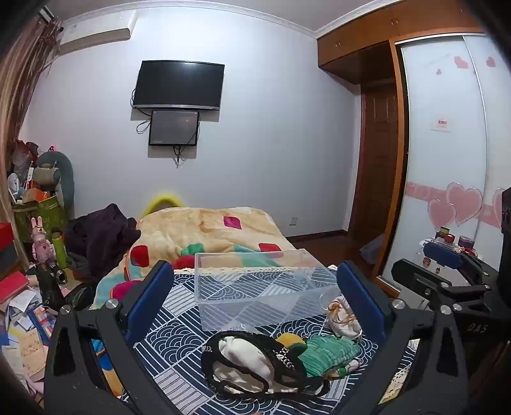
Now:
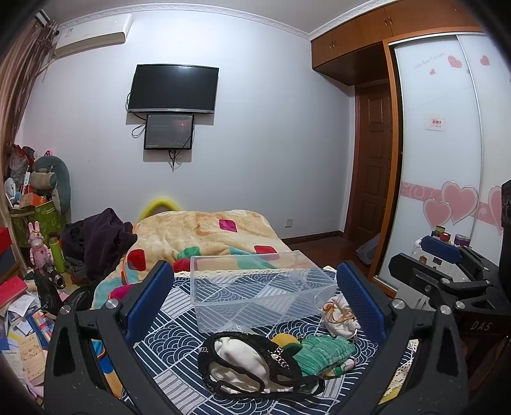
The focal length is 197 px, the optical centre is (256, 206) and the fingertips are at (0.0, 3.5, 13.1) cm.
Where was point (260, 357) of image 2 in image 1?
[265, 357]
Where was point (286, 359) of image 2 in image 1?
[292, 360]
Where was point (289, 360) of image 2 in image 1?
[294, 360]
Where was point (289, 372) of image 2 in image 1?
[294, 373]
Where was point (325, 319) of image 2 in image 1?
[330, 319]
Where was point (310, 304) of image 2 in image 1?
[315, 303]
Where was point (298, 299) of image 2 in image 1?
[302, 298]
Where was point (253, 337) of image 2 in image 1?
[258, 337]
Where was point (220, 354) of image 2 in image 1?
[224, 353]
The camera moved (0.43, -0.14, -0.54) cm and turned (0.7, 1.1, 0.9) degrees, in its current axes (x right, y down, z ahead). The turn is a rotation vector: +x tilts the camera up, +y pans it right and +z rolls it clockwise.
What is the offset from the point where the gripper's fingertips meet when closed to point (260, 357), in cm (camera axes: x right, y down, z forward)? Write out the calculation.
Match in image 1: (265, 357)
Lens distortion: too large to triangulate
Estimated depth ≈ 17.8 cm
Right of the camera ≈ 0.5 cm
Down from the camera ≈ 17.5 cm
From the fingertips = (right, down, depth) - fingertips = (0.5, 17.5, 17.8) - (0.0, 3.5, 13.1) = (0.5, 14.0, 4.7) cm
Is that point where the fingertips would close? no
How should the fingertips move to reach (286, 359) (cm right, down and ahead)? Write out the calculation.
Match in image 1: (292, 360)
Lens distortion: too large to triangulate
Estimated depth ≈ 17.0 cm
Right of the camera ≈ 3.5 cm
Down from the camera ≈ 17.3 cm
From the fingertips = (right, down, depth) - fingertips = (3.5, 17.3, 17.0) - (0.0, 3.5, 13.1) = (3.5, 13.8, 3.9) cm
Is that point where the fingertips would close? no
